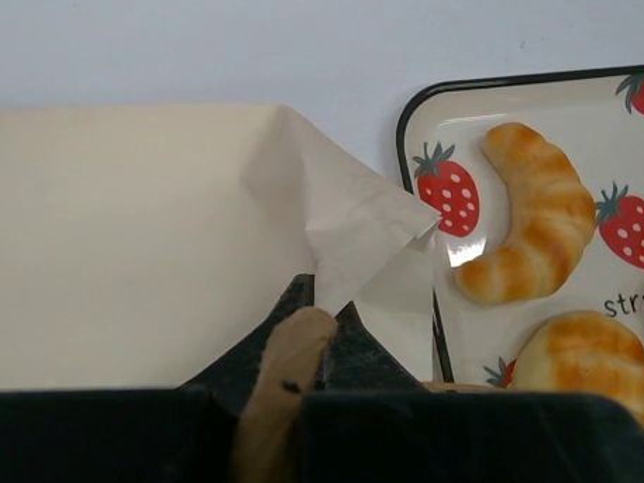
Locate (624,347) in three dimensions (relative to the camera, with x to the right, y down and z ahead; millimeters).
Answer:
(171, 60, 305)

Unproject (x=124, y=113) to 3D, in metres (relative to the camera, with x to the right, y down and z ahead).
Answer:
(-0.115, -0.075, 0.325)

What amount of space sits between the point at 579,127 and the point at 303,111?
0.193 metres

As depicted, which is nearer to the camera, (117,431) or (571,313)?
(117,431)

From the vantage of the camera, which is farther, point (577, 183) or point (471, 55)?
point (471, 55)

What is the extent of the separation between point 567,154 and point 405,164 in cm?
12.2

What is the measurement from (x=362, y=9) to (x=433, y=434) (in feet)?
1.258

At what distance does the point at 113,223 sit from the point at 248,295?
8.5 cm

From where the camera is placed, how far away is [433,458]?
3.2cm

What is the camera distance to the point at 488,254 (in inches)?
13.07

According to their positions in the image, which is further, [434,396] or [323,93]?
[323,93]

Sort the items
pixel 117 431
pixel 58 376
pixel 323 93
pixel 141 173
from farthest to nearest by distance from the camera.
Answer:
pixel 323 93 > pixel 141 173 > pixel 58 376 > pixel 117 431

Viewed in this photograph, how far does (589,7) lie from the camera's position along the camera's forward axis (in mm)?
399

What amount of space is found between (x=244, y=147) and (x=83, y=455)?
11.84 inches

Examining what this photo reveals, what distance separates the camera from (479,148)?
14.23 inches

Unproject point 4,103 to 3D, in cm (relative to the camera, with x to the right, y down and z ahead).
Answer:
(-18.8, -8.2, 33.0)

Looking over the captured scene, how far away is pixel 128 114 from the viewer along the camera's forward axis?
0.325 metres

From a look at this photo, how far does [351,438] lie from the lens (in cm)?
3.3

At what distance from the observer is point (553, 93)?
37.3cm

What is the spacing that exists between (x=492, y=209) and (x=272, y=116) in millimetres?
152

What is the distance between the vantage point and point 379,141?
35.5 cm

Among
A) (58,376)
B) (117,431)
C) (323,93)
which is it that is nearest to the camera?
(117,431)

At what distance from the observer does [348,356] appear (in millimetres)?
92
